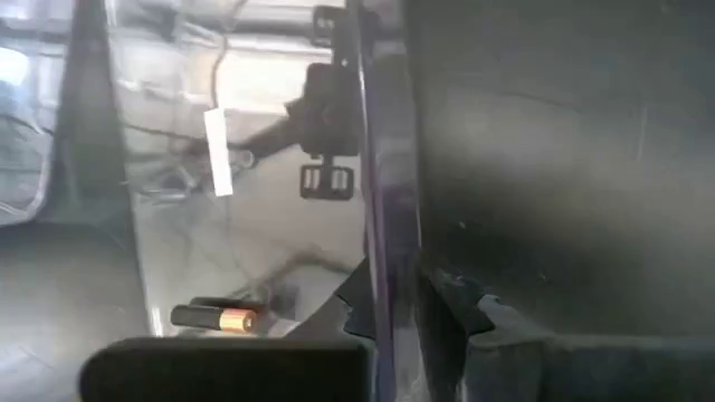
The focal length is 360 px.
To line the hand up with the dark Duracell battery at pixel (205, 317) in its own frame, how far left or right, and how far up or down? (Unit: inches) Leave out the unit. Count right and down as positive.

(-3.5, 2.5)

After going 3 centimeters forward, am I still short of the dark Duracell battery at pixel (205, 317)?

yes

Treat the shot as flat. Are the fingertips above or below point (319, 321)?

above

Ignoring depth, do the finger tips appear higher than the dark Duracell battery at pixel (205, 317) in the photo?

yes

